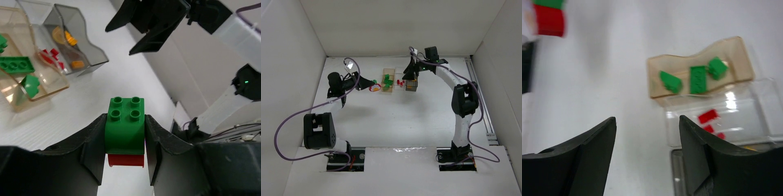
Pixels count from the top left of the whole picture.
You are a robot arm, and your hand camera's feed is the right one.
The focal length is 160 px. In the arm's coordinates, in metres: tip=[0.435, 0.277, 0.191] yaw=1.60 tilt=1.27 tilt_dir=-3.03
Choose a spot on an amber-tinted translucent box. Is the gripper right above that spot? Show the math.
Amber-tinted translucent box: pixel (653, 69)
Spot straight below the gripper: (674, 142)
Error right in the image ≈ -0.025 m
Error up in the image ≈ 0.130 m
Image right, in the arm's axes = (cos(yaw), sin(yaw)) = (cos(1.60), sin(1.60)) = (-0.029, 1.000)
Image up, in the arm's axes = (-sin(yaw), cos(yaw)) = (-1.000, -0.029)
Move = error right × image right + error up × image up = -0.025 × (-0.029, 1.000) + 0.130 × (-1.000, -0.029) = (-0.129, -0.029) m
Goal = tip + move = (0.435, 0.277) + (-0.129, -0.029) = (0.306, 0.248) m
Length of the move = √((-0.129)² + (-0.029)²) = 0.132 m
Lined up (within 0.02 m)? 0.132 ≥ 0.02, so no
